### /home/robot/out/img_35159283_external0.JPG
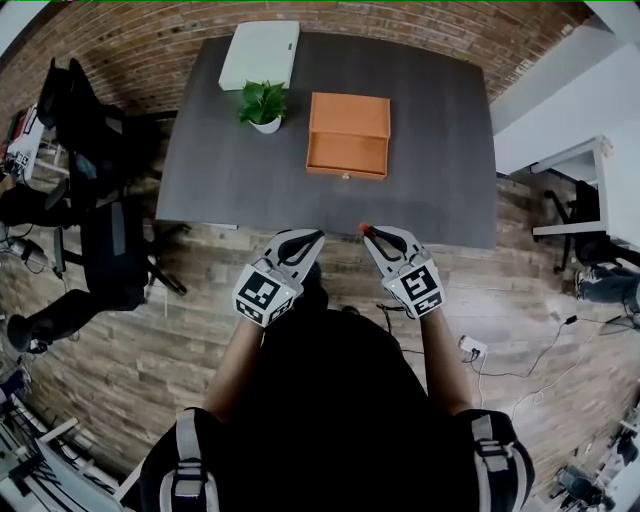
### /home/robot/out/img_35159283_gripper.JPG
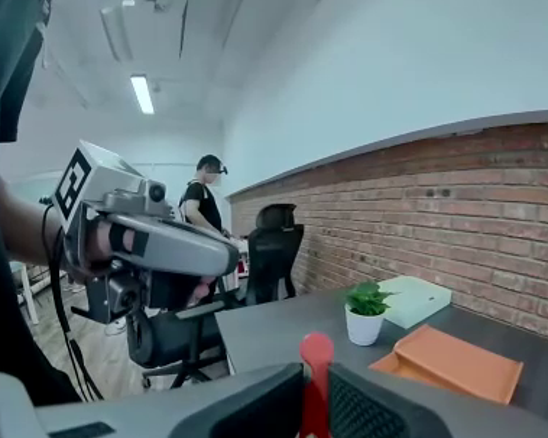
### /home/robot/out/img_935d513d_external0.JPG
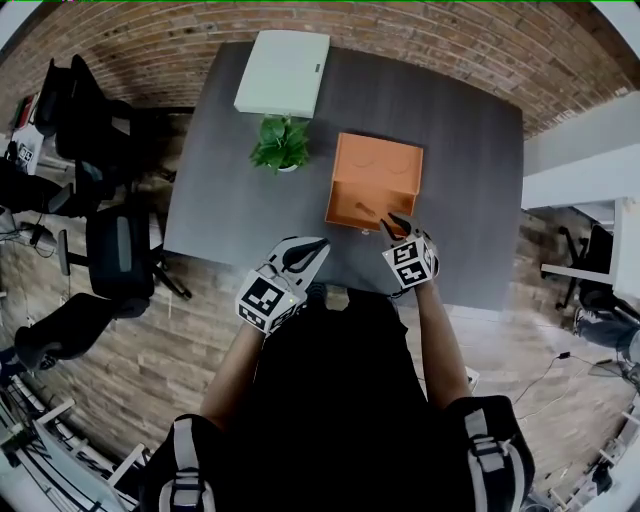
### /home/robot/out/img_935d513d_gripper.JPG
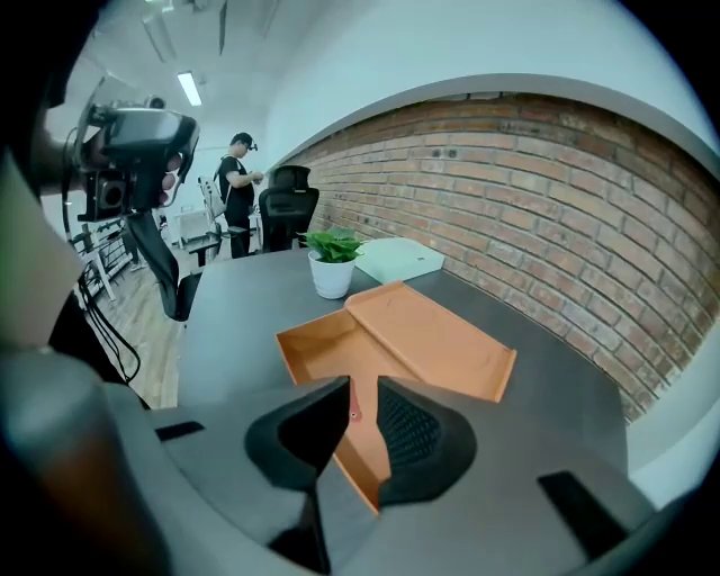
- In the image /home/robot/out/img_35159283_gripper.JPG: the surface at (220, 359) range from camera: 132.6 centimetres
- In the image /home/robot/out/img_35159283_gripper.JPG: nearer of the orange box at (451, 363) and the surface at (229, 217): the orange box at (451, 363)
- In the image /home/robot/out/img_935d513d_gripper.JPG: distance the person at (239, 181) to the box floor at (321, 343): 181.1 centimetres
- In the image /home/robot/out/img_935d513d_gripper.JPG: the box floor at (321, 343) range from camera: 27.9 centimetres
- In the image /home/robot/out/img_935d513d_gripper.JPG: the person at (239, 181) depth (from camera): 122.2 centimetres
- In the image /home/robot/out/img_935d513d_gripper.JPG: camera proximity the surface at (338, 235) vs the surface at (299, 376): the surface at (299, 376)
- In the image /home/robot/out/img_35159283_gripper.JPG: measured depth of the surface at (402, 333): 52.0 centimetres
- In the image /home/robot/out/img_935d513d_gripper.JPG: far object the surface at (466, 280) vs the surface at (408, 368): the surface at (466, 280)
